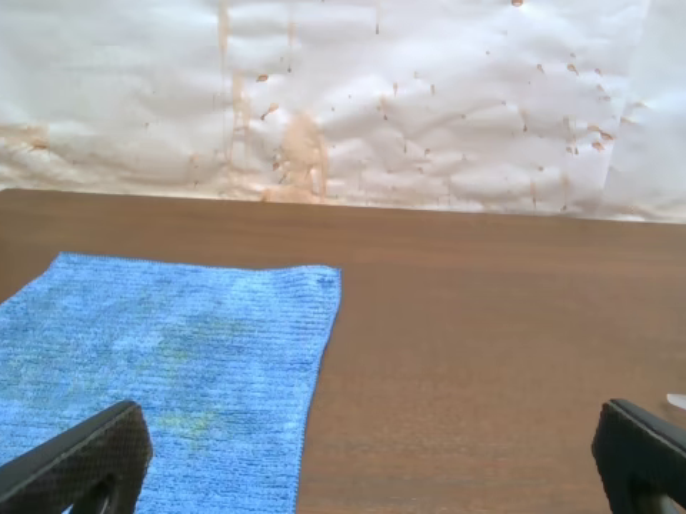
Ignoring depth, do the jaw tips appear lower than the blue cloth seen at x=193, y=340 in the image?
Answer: yes
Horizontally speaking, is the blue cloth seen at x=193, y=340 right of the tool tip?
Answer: no
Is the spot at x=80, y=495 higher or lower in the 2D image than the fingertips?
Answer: lower
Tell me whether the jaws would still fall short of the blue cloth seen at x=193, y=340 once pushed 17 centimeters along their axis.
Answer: yes
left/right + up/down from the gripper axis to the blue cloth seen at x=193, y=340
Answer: left 14.8 centimeters; down 14.9 centimeters
